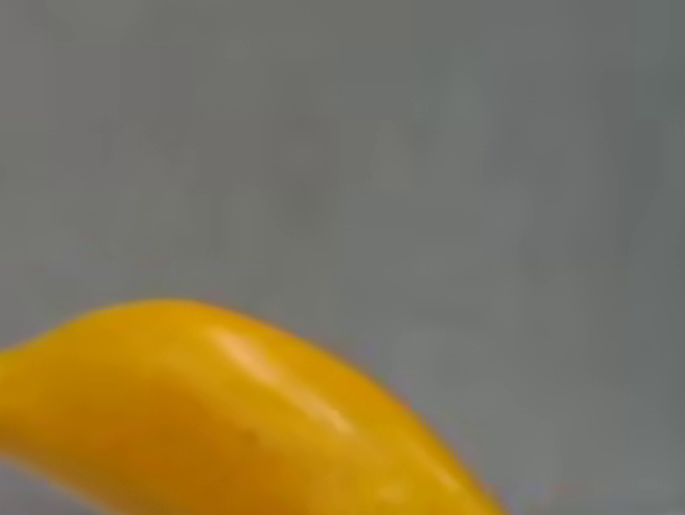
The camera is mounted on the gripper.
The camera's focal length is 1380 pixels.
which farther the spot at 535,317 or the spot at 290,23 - the spot at 535,317
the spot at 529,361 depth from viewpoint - 28 inches
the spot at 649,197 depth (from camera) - 28 inches
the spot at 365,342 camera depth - 26 inches
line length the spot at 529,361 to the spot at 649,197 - 4 inches
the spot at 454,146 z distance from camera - 25 inches
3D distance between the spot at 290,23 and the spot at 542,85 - 5 inches
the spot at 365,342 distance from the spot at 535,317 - 4 inches
